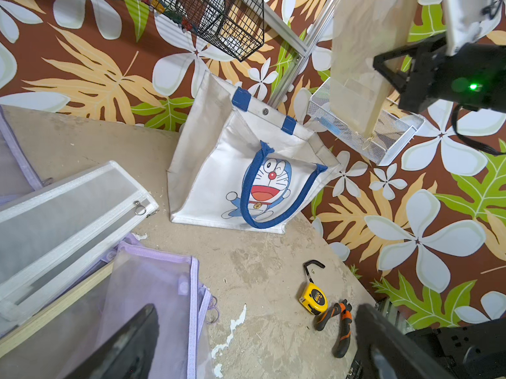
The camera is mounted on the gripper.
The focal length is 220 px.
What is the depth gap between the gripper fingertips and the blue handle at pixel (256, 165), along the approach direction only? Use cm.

28.0 cm

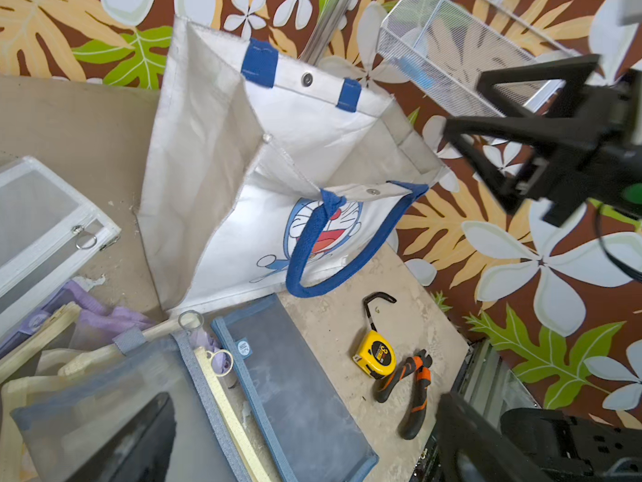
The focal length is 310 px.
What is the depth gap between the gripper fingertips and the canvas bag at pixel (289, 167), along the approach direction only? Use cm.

16.1 cm

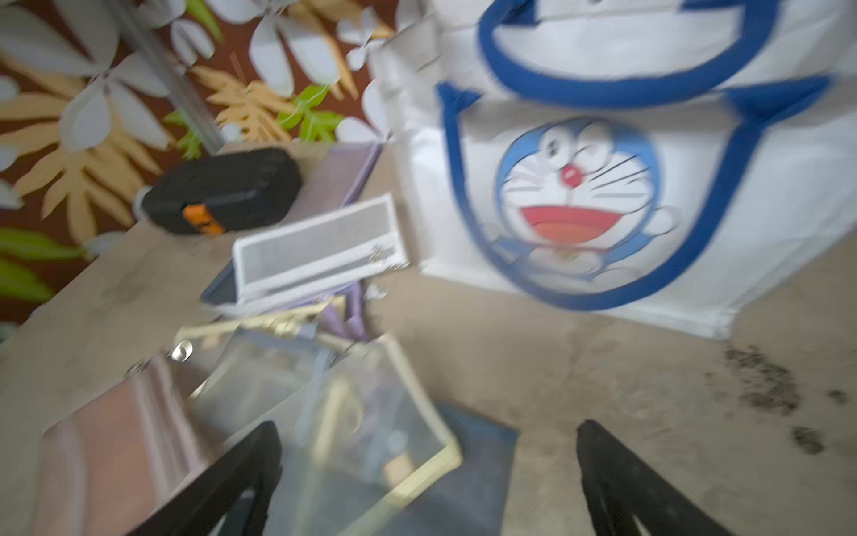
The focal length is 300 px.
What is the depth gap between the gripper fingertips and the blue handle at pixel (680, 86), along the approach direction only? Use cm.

11.2 cm

